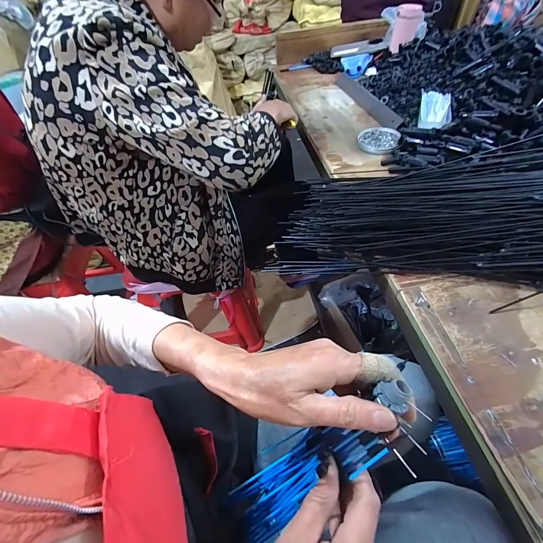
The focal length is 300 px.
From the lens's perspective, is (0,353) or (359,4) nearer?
(0,353)

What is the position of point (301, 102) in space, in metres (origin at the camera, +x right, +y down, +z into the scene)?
(0.081, -0.453, 0.803)

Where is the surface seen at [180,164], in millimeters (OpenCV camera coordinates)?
(-149, -175, 491)

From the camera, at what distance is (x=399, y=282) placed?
42.7 centimetres

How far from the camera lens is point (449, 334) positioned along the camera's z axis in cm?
37.2

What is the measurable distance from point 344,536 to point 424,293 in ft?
0.999

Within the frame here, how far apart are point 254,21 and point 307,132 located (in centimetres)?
156.5

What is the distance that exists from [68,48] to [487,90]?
769 mm

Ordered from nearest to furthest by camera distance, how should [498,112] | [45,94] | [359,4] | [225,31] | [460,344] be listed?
[460,344] < [45,94] < [498,112] < [359,4] < [225,31]

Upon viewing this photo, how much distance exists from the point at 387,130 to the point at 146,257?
617 mm

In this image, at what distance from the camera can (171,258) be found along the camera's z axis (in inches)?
27.44

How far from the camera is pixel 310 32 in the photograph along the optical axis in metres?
0.907

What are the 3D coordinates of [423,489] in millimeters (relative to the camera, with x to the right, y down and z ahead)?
(195, 280, 384)

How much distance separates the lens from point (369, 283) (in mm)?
1052

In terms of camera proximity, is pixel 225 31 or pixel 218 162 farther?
pixel 225 31

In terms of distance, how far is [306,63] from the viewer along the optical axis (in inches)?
37.01

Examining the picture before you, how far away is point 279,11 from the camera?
1725 mm

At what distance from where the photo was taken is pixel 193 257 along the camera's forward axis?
2.273 ft

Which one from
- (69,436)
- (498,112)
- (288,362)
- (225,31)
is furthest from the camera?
(225,31)

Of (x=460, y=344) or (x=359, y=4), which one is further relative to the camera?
(x=359, y=4)

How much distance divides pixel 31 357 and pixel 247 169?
0.374 m

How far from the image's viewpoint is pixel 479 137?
0.567m

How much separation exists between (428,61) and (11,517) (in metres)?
1.040
